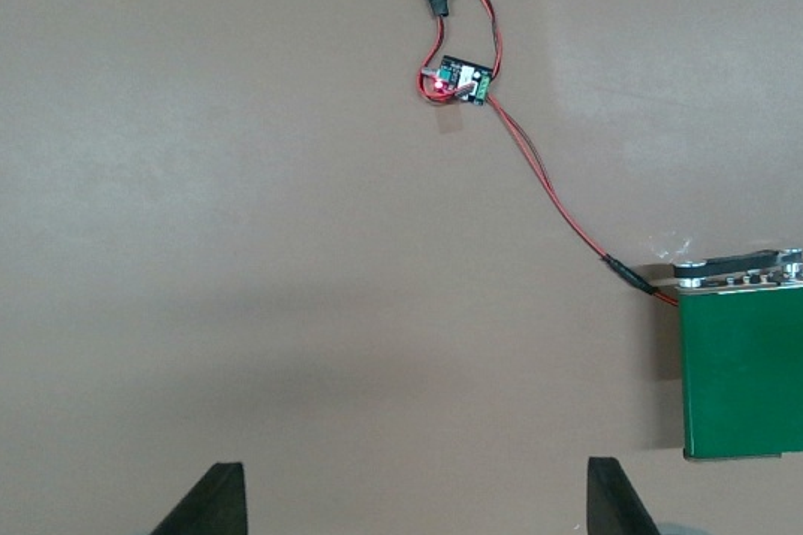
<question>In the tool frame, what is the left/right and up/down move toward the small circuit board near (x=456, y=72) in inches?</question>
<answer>Correction is 0.4 inches to the right and 7.8 inches up.</answer>
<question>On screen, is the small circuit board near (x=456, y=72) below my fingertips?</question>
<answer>No.</answer>
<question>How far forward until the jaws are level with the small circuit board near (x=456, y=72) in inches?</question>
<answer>Still 15.7 inches.</answer>
